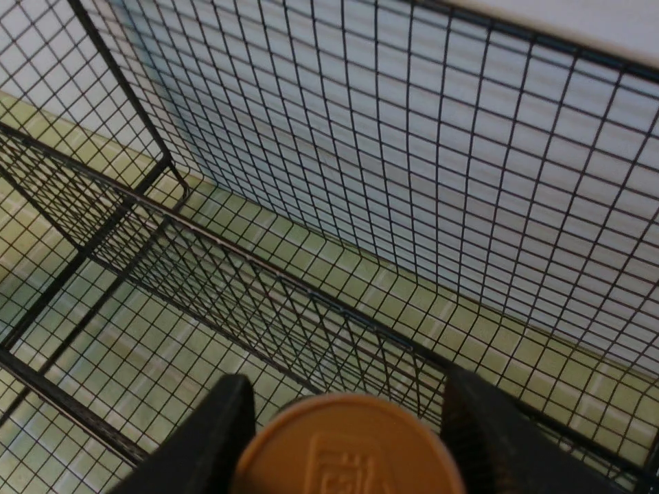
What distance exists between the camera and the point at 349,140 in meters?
0.341

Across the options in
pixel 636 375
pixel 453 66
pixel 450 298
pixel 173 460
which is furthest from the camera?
pixel 450 298

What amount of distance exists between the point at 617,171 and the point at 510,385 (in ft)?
0.582

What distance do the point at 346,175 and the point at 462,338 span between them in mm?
133

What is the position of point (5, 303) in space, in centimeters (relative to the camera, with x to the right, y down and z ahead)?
(-24.4, 4.3, 47.0)

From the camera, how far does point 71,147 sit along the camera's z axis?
1.755 ft

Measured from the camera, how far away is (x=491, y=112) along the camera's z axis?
0.794 feet

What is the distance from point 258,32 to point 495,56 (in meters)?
0.124

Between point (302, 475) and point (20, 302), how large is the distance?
0.451 m

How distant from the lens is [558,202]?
287mm

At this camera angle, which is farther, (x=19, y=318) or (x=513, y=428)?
(x=19, y=318)

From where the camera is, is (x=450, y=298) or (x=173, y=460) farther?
(x=450, y=298)

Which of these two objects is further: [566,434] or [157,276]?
[157,276]

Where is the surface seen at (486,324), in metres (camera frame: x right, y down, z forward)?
(0.101, 0.050, 0.400)

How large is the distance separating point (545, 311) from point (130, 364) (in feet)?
0.911

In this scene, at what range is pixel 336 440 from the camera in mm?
83

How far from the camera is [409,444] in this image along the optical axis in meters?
0.081

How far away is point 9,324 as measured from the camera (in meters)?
0.460

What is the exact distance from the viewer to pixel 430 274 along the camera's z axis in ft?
1.383

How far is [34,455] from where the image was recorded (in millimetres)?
408

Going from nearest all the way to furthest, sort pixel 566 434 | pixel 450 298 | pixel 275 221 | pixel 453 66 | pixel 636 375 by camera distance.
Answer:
pixel 453 66, pixel 566 434, pixel 636 375, pixel 450 298, pixel 275 221

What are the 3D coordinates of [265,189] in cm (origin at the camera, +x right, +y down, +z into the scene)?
(-4.7, -4.2, 45.4)

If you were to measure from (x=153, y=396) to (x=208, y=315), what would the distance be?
0.214 ft
